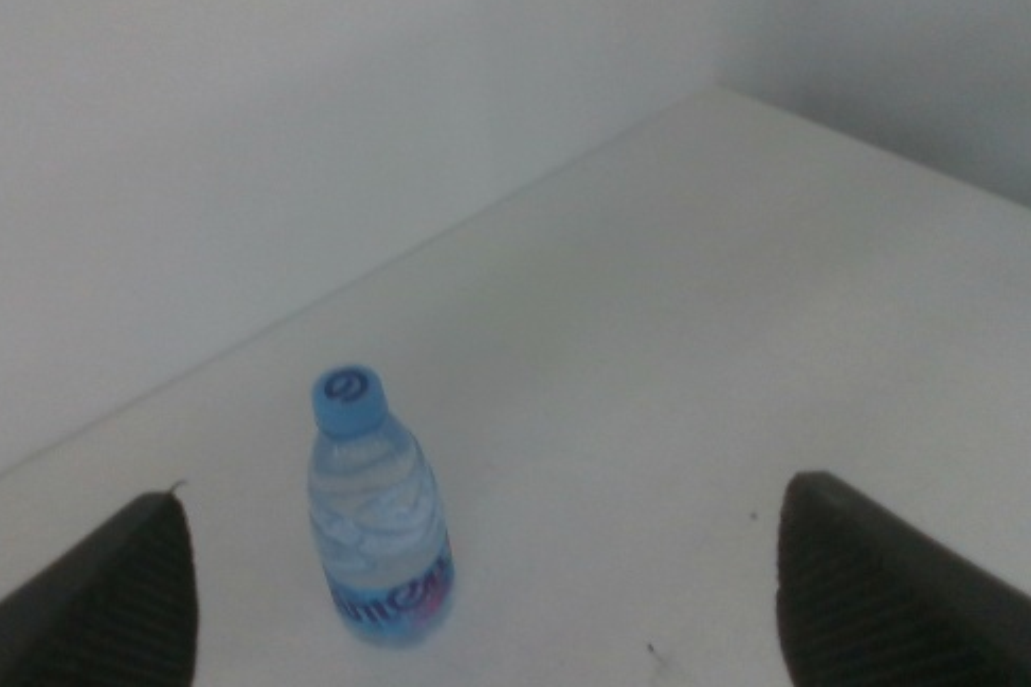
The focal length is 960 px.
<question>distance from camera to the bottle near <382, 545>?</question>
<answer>0.447 m from the camera.</answer>
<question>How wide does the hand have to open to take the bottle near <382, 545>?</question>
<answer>0.060 m</answer>
